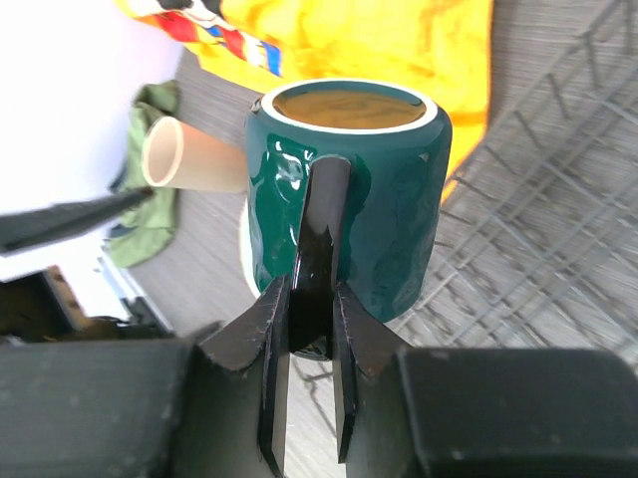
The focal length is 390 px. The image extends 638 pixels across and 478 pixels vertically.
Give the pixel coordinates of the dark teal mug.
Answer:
(349,189)

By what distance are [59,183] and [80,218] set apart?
25.73 inches

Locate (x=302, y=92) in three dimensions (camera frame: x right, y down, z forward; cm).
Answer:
(-0.8, -6.5, 17.2)

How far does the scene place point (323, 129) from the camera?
132 millimetres

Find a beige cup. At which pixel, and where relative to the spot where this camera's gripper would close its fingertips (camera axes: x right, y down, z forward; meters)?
(188, 154), offset (-0.156, -0.119, 0.322)

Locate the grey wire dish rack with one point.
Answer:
[543, 229]

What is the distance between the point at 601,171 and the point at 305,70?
0.953 ft

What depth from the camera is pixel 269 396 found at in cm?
7.1

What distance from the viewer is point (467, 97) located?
33.6 centimetres

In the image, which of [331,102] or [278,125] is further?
[331,102]

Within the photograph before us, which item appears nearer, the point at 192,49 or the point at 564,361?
the point at 564,361

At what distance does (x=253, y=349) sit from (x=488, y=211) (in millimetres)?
326

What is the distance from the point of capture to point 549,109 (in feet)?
1.085

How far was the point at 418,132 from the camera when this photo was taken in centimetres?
13.4

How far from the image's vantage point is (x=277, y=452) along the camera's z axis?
0.082 m

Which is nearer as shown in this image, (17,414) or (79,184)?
(17,414)

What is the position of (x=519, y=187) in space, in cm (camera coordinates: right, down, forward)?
(17.5, -4.5, 34.0)

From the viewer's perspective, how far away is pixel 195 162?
19.03 inches

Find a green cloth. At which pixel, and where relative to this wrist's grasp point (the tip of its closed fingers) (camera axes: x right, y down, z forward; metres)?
[154, 221], offset (-0.293, -0.048, 0.543)

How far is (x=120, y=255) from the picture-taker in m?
0.762

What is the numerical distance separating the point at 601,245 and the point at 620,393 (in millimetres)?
328
